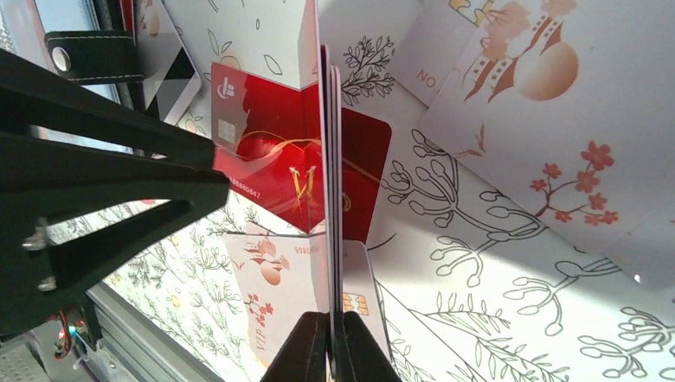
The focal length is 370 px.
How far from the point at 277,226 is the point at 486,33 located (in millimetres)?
106

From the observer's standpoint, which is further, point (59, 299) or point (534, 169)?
point (59, 299)

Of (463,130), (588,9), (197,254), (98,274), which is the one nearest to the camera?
(588,9)

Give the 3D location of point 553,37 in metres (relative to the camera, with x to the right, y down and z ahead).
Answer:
(0.047, -0.033, 0.082)

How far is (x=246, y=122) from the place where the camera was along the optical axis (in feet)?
0.489

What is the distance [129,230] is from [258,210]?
5.2 cm

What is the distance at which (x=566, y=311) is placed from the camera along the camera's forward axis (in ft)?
0.323

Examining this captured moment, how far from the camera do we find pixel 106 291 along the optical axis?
342mm

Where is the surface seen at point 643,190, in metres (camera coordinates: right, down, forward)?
(0.066, 0.000, 0.081)

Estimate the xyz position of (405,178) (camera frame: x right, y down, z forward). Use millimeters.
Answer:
(21, -4, 115)

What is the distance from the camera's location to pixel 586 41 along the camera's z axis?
0.079m

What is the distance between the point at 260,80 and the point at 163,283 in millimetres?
180

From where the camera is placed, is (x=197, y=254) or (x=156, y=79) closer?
(x=156, y=79)

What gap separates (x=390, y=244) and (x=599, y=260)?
58 mm

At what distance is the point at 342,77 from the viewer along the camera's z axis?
0.116 m

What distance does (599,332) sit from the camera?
0.312 feet

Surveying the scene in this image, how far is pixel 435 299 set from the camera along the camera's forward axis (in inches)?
4.80

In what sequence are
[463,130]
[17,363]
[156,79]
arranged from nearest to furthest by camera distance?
1. [463,130]
2. [156,79]
3. [17,363]

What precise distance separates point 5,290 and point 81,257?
23 mm

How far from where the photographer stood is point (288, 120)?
0.135 m

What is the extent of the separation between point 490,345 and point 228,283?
0.135 m

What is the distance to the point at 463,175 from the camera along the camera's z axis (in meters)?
0.104
